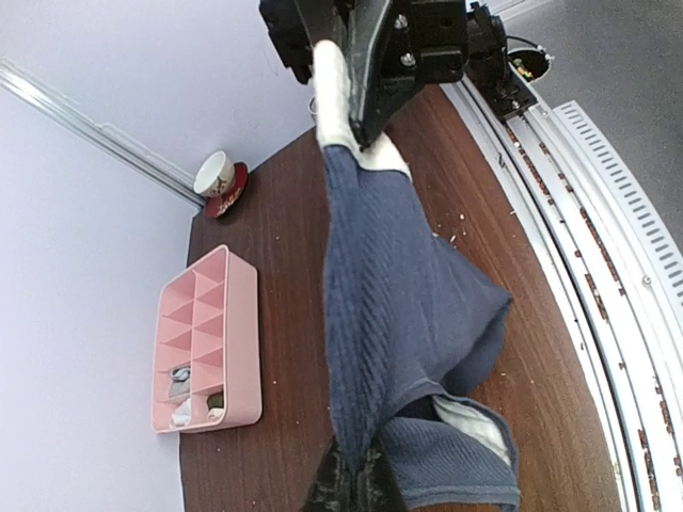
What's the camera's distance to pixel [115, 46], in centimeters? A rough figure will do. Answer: 54 cm.
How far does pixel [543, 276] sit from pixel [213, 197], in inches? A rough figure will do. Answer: 29 in.
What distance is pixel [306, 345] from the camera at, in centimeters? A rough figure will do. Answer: 52 cm.
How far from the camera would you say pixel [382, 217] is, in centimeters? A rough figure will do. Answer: 12 cm.
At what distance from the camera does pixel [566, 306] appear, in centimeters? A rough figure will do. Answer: 34 cm.
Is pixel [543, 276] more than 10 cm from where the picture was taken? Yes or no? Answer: Yes.
